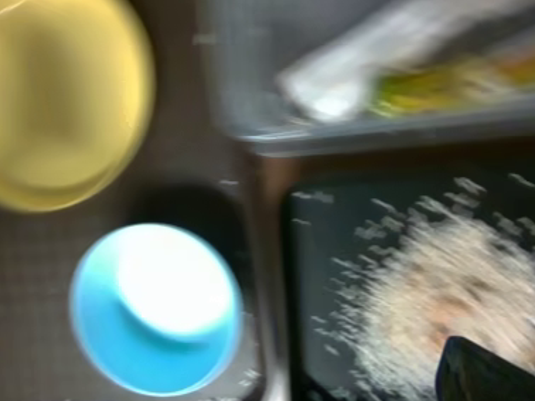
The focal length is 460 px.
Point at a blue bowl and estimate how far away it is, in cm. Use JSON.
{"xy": [160, 359], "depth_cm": 34.6}
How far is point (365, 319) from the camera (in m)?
0.323
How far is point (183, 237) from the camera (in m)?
0.327
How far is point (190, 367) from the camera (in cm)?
33.4
